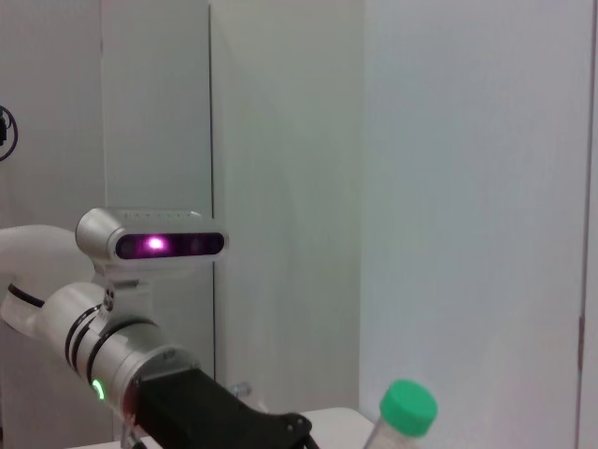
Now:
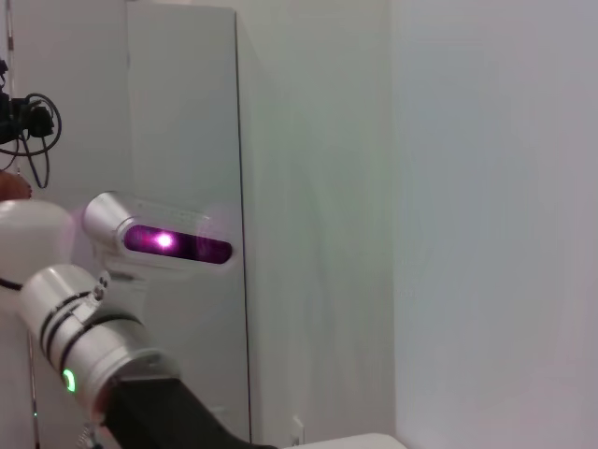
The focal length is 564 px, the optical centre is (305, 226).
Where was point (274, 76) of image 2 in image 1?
[247, 69]
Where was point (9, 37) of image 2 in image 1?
out of view
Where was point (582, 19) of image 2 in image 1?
[533, 28]
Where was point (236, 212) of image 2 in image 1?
[206, 203]
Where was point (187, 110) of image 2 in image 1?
[159, 100]
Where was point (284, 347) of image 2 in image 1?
[251, 334]
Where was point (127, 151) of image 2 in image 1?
[98, 138]
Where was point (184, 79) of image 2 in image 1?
[157, 68]
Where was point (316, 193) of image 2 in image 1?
[286, 184]
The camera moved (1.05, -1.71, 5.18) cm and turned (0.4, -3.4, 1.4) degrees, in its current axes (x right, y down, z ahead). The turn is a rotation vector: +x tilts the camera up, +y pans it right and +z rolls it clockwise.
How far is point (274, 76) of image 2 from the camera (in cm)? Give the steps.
Same point in image 1: (247, 69)
Lens distortion: small
Corrected for the turn = (247, 69) rotated by (-0.4, 3.4, -1.4) degrees = (277, 75)
Shift in x = 277 - 274 = 3 px, too small to triangulate
Depth by eye ≈ 180.1 cm
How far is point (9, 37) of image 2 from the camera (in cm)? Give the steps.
Same point in image 1: out of view, so can't triangulate
Depth by eye ≈ 195.0 cm
